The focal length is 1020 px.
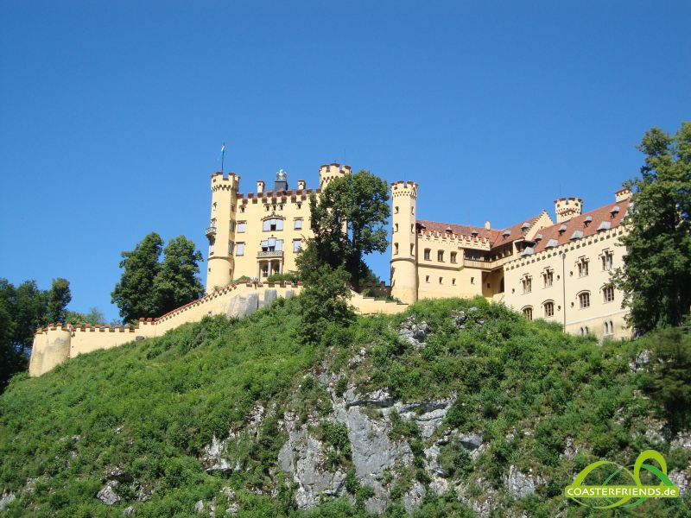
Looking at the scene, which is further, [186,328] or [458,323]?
[186,328]

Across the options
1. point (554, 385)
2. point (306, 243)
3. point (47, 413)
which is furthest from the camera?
point (306, 243)

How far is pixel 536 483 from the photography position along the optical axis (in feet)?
148

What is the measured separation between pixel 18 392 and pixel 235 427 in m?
23.3

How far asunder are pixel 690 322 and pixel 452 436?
12923 millimetres

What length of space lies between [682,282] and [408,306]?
681 inches

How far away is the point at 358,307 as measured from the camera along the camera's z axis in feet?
223

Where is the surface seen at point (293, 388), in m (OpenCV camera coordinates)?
(-2.83, 7.03, 55.41)

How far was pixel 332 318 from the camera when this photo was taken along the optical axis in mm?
60844

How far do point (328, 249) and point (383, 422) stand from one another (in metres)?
26.1

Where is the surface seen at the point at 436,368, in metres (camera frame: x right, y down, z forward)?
(4.69, 5.63, 52.72)

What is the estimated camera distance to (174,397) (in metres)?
59.2

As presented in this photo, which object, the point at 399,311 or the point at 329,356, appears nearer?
the point at 329,356

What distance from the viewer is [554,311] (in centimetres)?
6700

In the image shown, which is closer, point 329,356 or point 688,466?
point 688,466

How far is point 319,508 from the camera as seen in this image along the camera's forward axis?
1924 inches

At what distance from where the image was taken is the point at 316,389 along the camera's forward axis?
54562 mm

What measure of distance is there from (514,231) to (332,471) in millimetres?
34720

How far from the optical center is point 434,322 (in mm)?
56062

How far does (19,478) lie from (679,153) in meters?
40.3

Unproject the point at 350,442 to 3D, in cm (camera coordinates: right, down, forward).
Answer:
(24, 917, 5112)

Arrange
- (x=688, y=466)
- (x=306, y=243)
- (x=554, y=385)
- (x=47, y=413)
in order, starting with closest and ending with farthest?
(x=688, y=466) < (x=554, y=385) < (x=47, y=413) < (x=306, y=243)

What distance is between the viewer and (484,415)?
5016 cm
